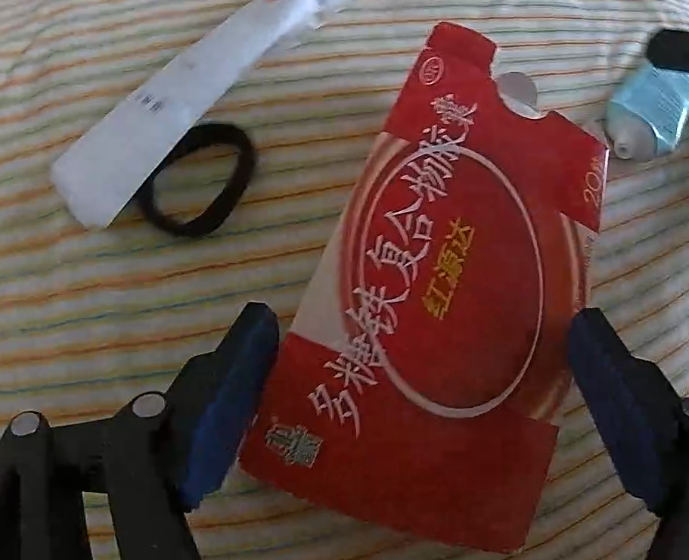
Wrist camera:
Q: What's the distance to the flattened red medicine box located at [455, 273] from the camera position? Report lengths in centimetres. Digits only.
A: 11.0
Q: how far away is the white wrapper located at [206, 76] from the camera in this shot
Report lengths in centimetres. Digits only.
A: 13.1
Q: please estimate depth for the striped blanket located at [39, 318]
Report lengths in centimetres. Digits only.
A: 12.5
Q: How far does the light blue tube located at [652, 114] lie from the point of view of this shot? Report lengths in centimetres. Digits only.
A: 16.0
Q: Compute the depth of point [314, 334] in camera coordinates. Report lengths in centimetres. Digits only.
A: 10.5
Q: Guess how far point [116, 403] is from the lens. Report lengths in centimetres. Digits only.
A: 12.3
Q: Could you work out the distance between the light blue tube located at [652, 114] and the flattened red medicine box located at [455, 273]? Report lengths in centimetres. Digits only.
A: 13.5
